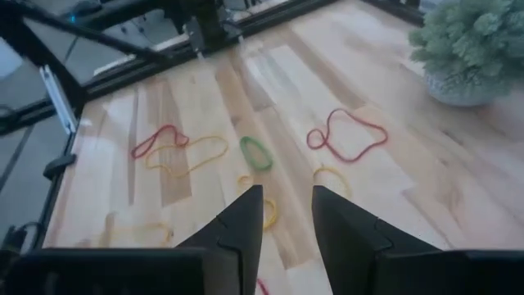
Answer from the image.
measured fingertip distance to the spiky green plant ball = 29.9 cm
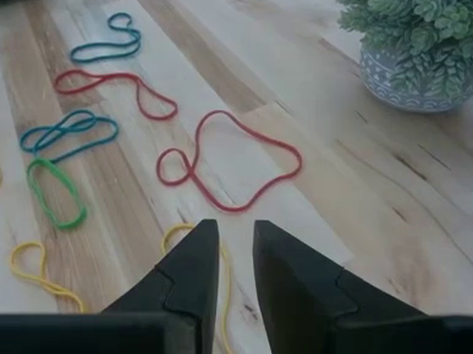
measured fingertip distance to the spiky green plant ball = 21.6 cm
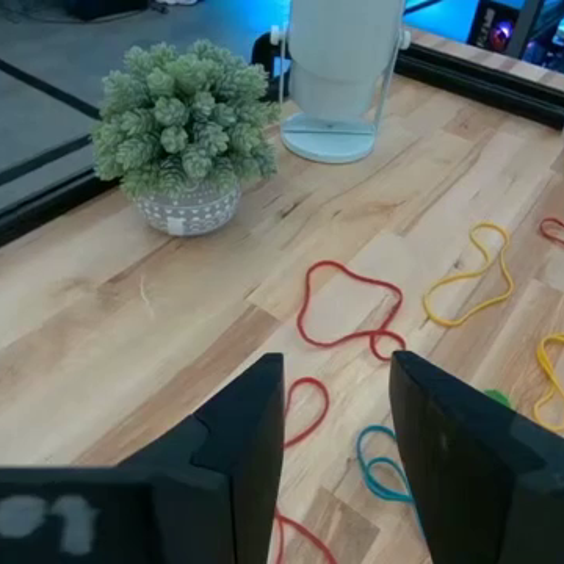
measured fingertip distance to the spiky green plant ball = 29.4 cm
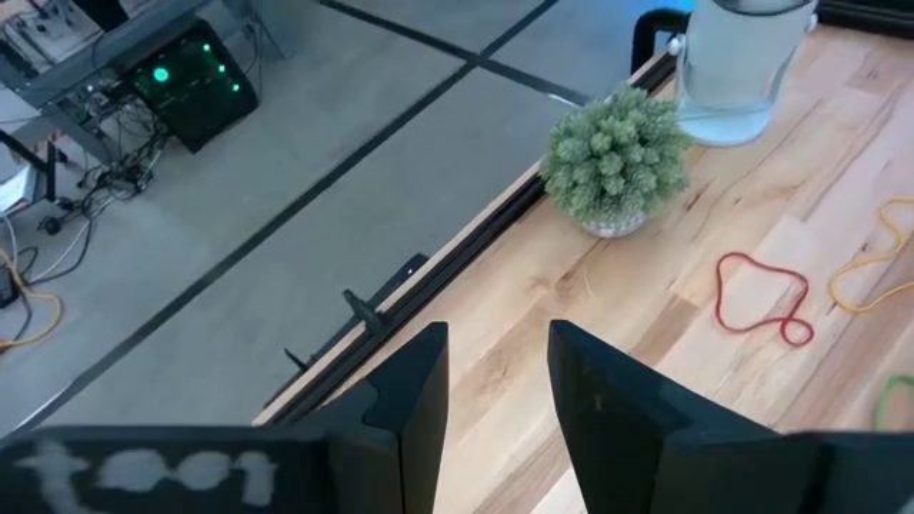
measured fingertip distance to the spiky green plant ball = 35.0 cm
